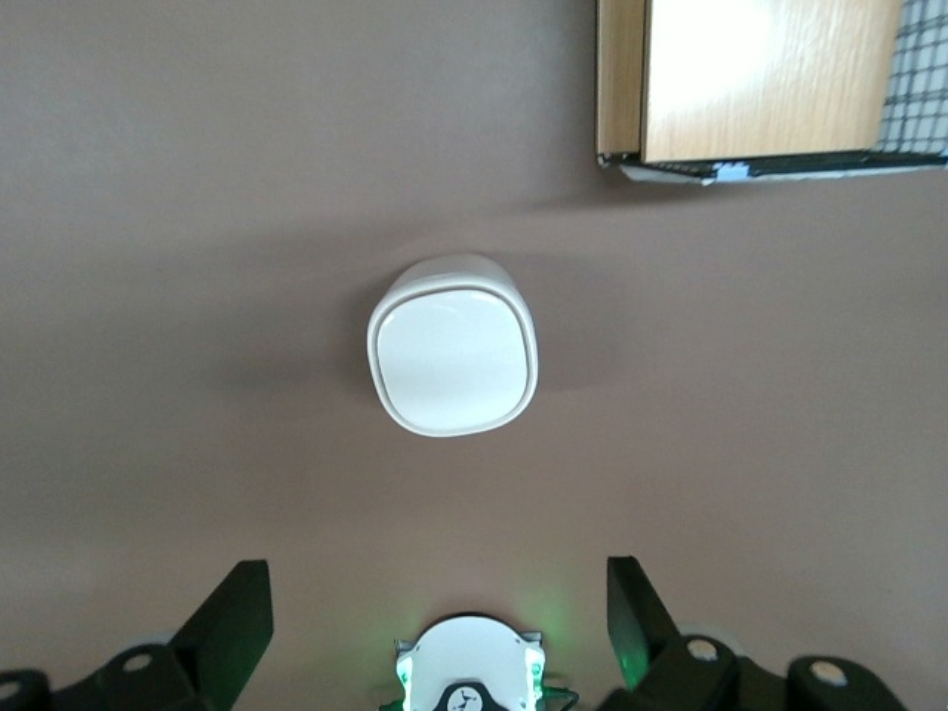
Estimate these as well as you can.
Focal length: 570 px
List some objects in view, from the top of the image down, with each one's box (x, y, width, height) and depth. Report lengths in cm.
light wooden box: [597, 0, 348, 178]; 36.7 cm
white plastic container: [367, 255, 171, 182]; 44.8 cm

